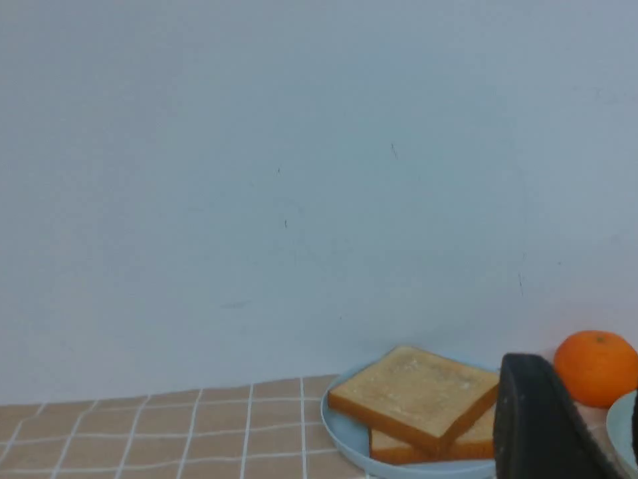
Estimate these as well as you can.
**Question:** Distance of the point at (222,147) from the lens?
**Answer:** 53.1 centimeters

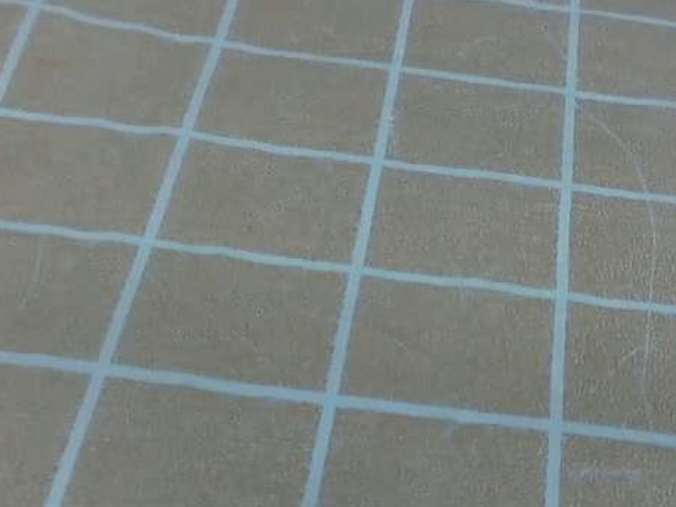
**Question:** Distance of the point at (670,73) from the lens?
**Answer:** 37.2 centimeters

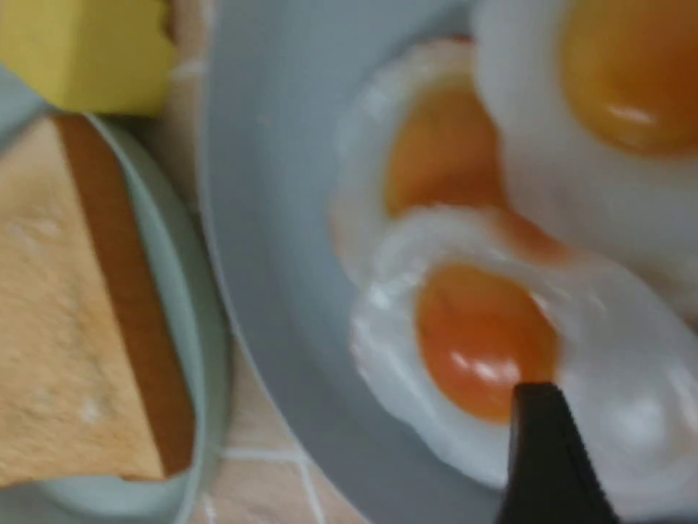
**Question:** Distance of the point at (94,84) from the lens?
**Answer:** 19.5 centimeters

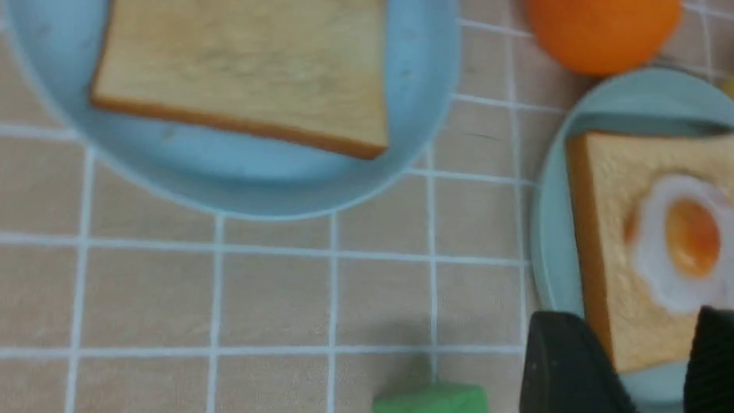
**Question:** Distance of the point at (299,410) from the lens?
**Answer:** 28.6 centimeters

